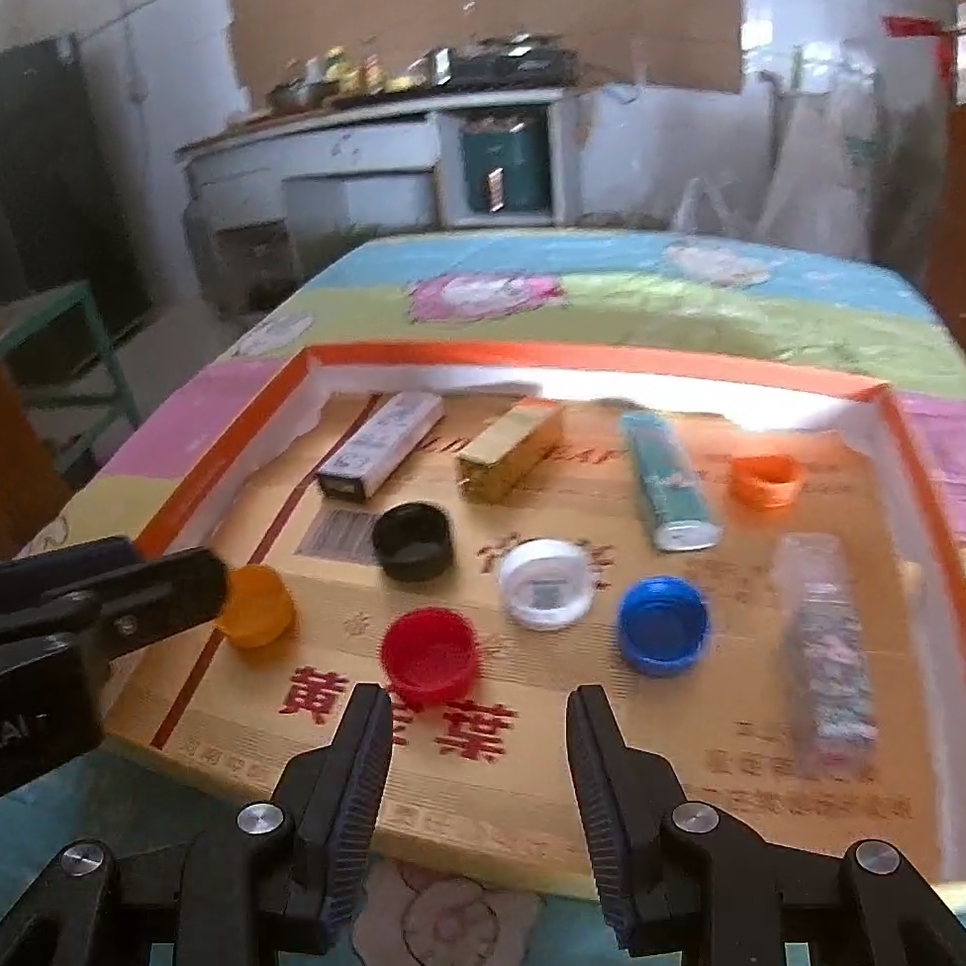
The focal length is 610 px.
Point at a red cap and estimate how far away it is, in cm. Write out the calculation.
Location: (428, 654)
Edges: (380, 665), (480, 650)
Span in the image = √((480 − 380)² + (665 − 650)²) = 101 px
Physical span ≈ 3.2 cm
Distance from the camera = focal length × physical span ÷ span in the image = 610 × 3.2 ÷ 101 = 19.3 cm
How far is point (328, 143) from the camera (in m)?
1.397
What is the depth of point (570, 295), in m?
0.403
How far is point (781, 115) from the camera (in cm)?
137.9
